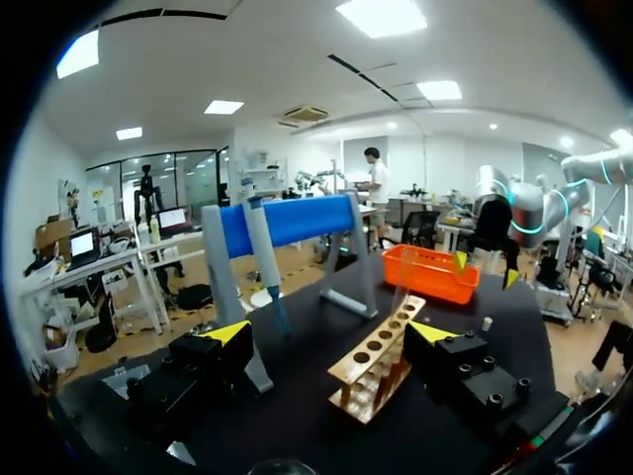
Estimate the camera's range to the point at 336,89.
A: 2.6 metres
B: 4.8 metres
A: 2.6 metres
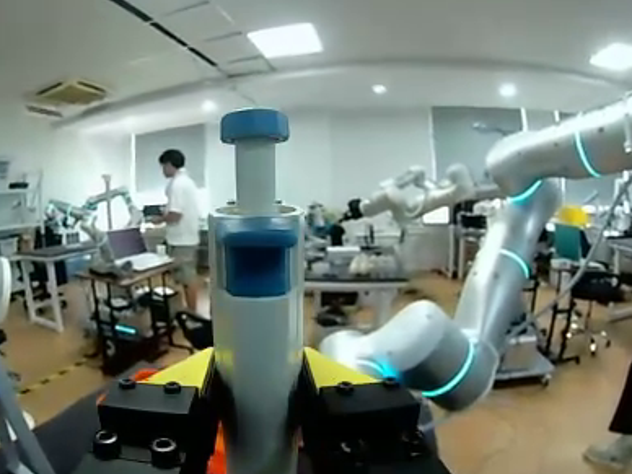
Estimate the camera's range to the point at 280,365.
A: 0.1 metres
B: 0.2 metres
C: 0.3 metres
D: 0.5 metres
A: 0.1 metres
